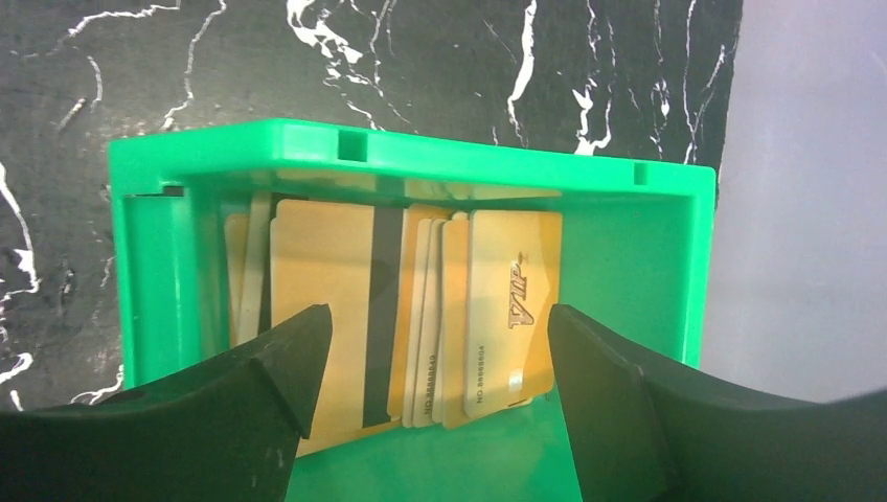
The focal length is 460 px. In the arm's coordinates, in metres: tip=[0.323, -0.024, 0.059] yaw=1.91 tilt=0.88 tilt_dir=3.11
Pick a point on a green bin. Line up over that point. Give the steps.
Green bin: pixel (408, 145)
Where the gripper would land: (394, 297)
Gap right in the picture ≈ -0.018 m, after correcting for the viewing angle (in raw pixels, the point is right of the landing spot)
Gap up in the picture ≈ 0.046 m
Picture right, in the arm's axes = (cos(yaw), sin(yaw)) = (cos(1.91), sin(1.91)) = (-0.333, 0.943)
Picture up, in the arm's axes = (-sin(yaw), cos(yaw)) = (-0.943, -0.333)
Move = gap right × picture right + gap up × picture up = -0.018 × (-0.333, 0.943) + 0.046 × (-0.943, -0.333) = (-0.037, -0.032) m
Target = tip + move = (0.323, -0.024) + (-0.037, -0.032) = (0.286, -0.056) m
Distance to move = √((-0.037)² + (-0.032)²) = 0.049 m
Lined up before the move (within 0.02 m)? 0.049 ≥ 0.02, so no
